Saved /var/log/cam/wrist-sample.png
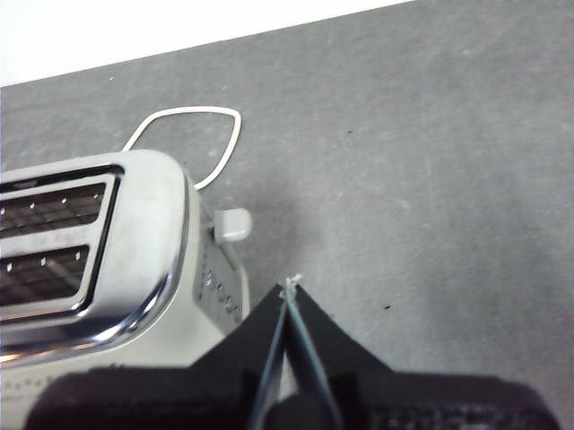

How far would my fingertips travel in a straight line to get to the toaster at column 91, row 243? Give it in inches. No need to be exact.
My estimate: 7 inches.

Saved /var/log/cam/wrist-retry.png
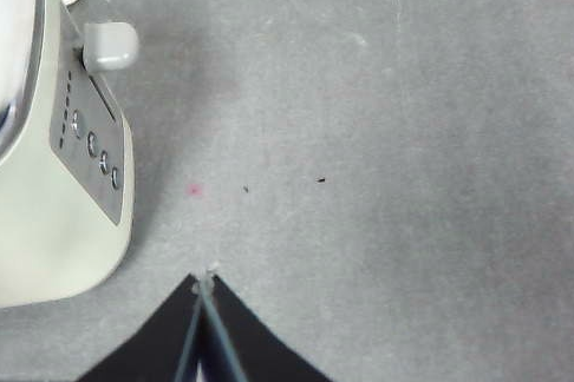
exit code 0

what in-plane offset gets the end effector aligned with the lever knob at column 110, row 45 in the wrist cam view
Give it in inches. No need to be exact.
Translate 2 inches left and 2 inches up.

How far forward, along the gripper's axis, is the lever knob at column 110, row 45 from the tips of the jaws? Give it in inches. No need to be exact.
About 7 inches.

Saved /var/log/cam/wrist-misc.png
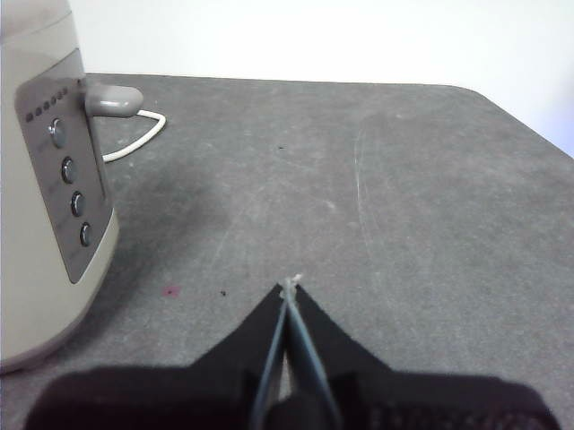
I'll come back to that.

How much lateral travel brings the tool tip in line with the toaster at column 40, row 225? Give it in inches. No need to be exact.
It comes to 5 inches left.

